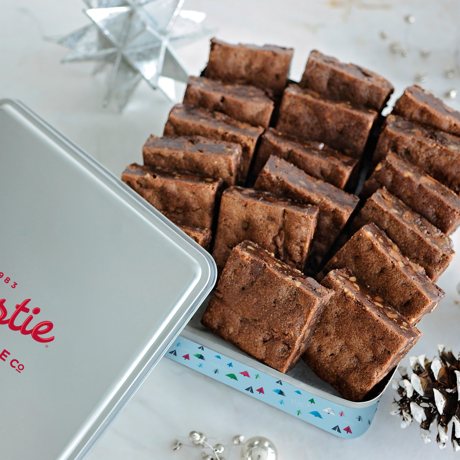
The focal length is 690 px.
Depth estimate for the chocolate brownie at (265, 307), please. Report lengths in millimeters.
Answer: ~407 mm
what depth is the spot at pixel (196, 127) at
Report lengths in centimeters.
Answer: ~46.0 cm
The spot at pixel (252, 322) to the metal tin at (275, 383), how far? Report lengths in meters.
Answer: ~0.038 m
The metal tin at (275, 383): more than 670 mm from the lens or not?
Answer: no
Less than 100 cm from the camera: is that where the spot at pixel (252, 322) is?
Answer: yes
